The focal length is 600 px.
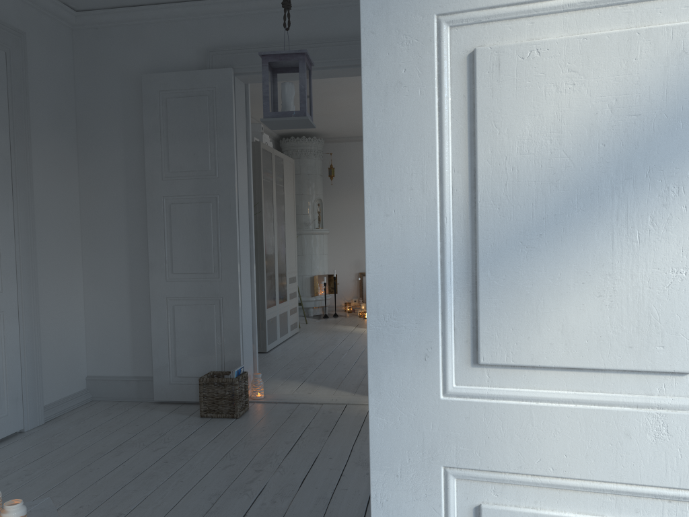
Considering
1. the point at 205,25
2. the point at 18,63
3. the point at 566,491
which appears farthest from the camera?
the point at 205,25

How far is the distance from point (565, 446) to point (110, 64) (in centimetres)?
434

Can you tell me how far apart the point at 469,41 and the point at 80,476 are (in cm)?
290

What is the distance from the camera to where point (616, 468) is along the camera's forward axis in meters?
0.88

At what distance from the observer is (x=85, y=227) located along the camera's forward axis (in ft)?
14.5

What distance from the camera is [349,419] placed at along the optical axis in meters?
3.82

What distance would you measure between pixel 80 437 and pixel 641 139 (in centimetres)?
359

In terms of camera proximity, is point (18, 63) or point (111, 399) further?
point (111, 399)

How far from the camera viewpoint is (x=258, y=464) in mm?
3077

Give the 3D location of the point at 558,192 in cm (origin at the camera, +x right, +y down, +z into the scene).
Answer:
(32, -11, 89)

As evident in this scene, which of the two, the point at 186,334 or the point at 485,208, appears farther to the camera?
the point at 186,334

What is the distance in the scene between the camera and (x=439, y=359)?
958 millimetres

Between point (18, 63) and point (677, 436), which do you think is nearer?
point (677, 436)

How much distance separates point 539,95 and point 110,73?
414 cm

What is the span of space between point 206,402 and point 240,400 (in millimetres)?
219

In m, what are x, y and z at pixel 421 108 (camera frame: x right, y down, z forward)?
(0.12, -0.25, 0.95)

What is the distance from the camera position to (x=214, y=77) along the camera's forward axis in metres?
4.12

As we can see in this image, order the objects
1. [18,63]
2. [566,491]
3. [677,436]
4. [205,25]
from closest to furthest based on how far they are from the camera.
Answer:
[677,436] < [566,491] < [18,63] < [205,25]

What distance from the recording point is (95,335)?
444cm

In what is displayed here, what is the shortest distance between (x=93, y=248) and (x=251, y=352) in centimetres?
140

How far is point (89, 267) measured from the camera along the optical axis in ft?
14.5

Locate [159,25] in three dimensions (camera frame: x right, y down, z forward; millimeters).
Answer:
(-1315, -1733, 4248)

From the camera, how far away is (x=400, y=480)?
0.99 metres
